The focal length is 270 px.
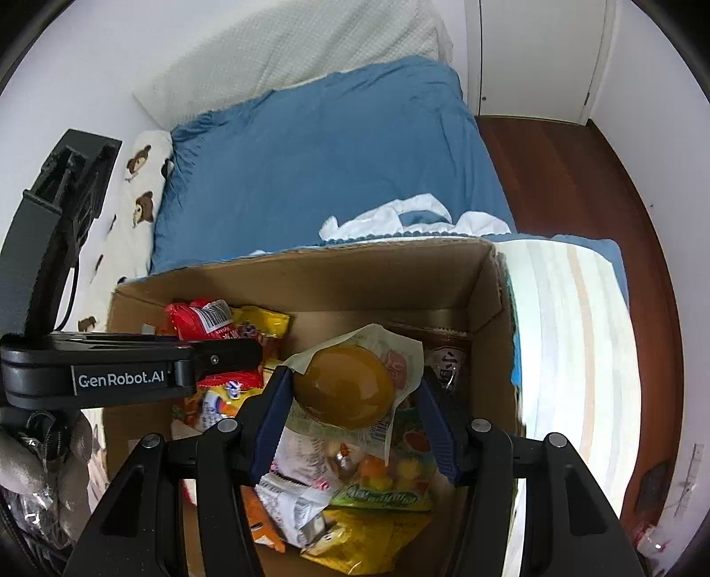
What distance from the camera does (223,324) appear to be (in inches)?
8.00

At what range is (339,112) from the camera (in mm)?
791

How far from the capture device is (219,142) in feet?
3.090

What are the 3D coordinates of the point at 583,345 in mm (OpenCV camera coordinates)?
(194, 38, 167)

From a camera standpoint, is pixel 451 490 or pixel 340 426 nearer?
pixel 340 426

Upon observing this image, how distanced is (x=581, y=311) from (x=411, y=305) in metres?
0.158

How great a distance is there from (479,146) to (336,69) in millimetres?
777

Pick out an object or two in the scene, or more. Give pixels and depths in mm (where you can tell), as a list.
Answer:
- blue bedsheet [320,169]: 730 mm
- open cardboard box [311,275]: 160 mm
- yellow packet [368,537]
- wrapped round brown bun [346,386]: 99 mm
- green fruit-candy bag [391,484]: 154 mm

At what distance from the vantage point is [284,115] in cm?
87.6

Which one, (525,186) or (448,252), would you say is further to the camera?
(525,186)

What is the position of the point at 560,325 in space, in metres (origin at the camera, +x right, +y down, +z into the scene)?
(0.174, 0.021, 0.180)

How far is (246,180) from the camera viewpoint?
31.78 inches

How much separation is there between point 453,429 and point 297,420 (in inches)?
2.94

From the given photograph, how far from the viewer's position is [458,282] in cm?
15.4

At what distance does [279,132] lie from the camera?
84.4cm

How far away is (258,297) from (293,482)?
0.155 metres

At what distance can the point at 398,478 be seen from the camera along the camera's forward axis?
15.5 cm

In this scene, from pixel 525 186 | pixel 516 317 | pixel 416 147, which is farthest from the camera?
pixel 525 186
